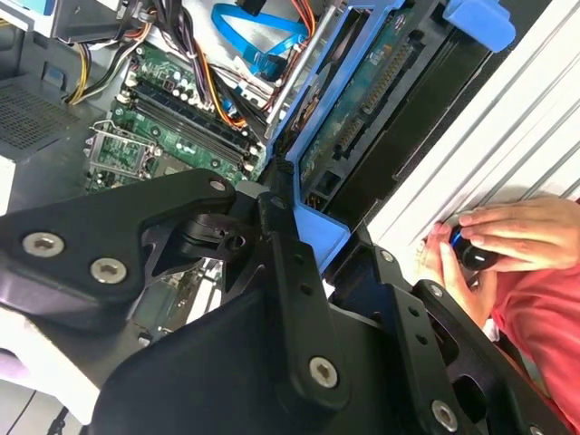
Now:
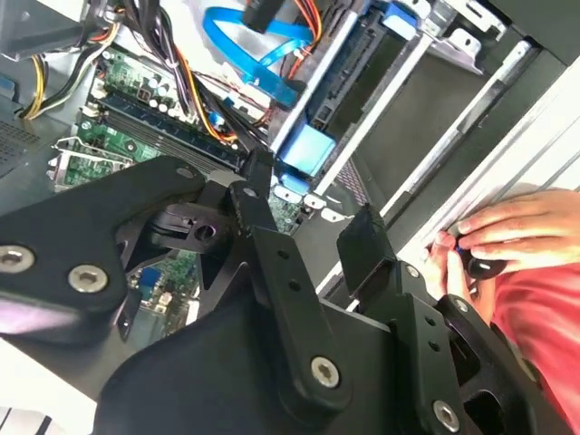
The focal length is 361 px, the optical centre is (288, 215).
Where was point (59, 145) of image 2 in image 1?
[95, 126]
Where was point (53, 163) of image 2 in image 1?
[90, 142]
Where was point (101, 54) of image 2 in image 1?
[135, 50]
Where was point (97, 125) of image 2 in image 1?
[128, 110]
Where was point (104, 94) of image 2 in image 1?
[135, 83]
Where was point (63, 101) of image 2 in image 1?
[101, 90]
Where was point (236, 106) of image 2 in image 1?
[247, 96]
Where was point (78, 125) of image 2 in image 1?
[112, 111]
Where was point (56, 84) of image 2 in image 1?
[97, 75]
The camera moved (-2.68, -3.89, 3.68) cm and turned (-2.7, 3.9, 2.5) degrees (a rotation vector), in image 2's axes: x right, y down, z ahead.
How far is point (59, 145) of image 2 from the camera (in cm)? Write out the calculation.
Same point in image 1: (95, 126)
Lens distortion: small
With the camera's turn undone = (95, 126) rotated by (2.7, -3.9, -2.5) degrees = (55, 113)
Shift in y = 113 - 145 = -32 px
Pixels from centre = 113 - 215 = -102 px
Depth = (focal length * move down - pixels from centre * move ahead) / shift = (361 * (-3.89) - (-102) * 3.68) / (-32) = (-1404.29 - (-375.36)) / (-32) = -1028.93 / (-32) = 32.2 cm
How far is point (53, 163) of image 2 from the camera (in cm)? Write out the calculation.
Same point in image 1: (90, 142)
Lens distortion: small
With the camera's turn undone = (90, 142) rotated by (2.7, -3.9, -2.5) degrees = (51, 130)
Shift in y = 130 - 163 = -33 px
Pixels from centre = 130 - 215 = -85 px
Depth = (focal length * move down - pixels from centre * move ahead) / shift = (361 * (-3.89) - (-85) * 3.68) / (-33) = (-1404.29 - (-312.8)) / (-33) = -1091.49 / (-33) = 33.1 cm
